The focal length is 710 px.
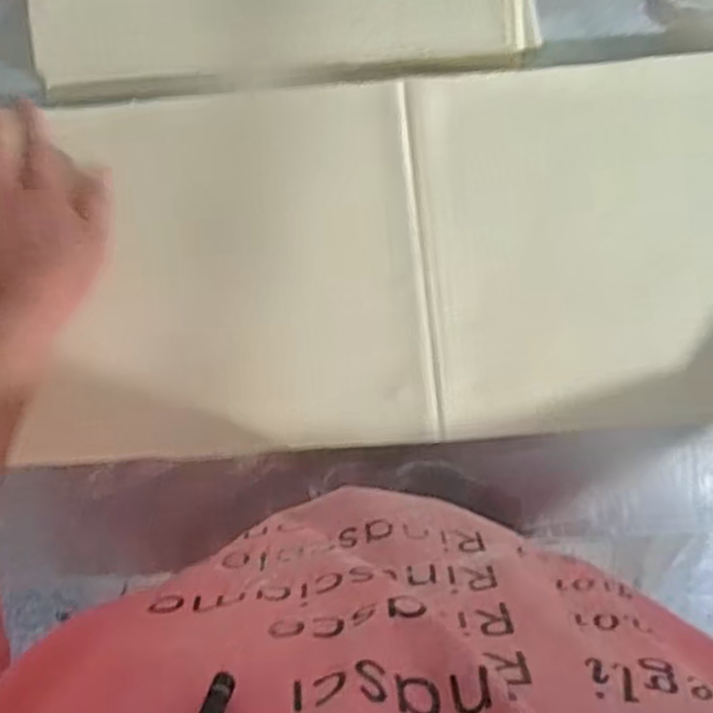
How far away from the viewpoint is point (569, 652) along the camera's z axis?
27.9 centimetres

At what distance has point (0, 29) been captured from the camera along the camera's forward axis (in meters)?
0.50

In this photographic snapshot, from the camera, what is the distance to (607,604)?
33.1 cm

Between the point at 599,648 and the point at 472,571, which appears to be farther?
the point at 472,571

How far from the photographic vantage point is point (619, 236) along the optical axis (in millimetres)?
530

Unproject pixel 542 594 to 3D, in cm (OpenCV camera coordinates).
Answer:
(7.9, 10.2, 33.0)

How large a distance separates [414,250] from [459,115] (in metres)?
0.10

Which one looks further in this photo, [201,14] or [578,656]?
[201,14]

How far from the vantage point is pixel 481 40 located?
1.687ft

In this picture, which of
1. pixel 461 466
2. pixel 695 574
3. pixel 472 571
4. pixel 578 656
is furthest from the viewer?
pixel 695 574

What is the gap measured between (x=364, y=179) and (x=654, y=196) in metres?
0.21

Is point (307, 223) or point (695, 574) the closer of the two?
point (307, 223)

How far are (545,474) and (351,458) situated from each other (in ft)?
0.47

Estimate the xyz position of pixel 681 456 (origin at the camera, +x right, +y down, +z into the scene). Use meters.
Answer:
(0.234, 0.069, 0.549)

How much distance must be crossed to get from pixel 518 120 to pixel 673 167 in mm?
119

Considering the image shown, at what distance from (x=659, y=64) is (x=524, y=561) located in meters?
0.37

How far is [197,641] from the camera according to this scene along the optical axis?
0.911ft

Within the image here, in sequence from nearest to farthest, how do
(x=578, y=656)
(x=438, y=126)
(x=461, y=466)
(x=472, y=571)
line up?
(x=578, y=656) < (x=472, y=571) < (x=438, y=126) < (x=461, y=466)

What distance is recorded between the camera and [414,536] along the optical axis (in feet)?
1.24

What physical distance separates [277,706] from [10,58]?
49.7 centimetres

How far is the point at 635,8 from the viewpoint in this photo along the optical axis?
0.56 m

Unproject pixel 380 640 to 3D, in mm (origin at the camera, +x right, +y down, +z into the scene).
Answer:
(7, 98, 263)

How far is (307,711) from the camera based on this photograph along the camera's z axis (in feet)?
0.77
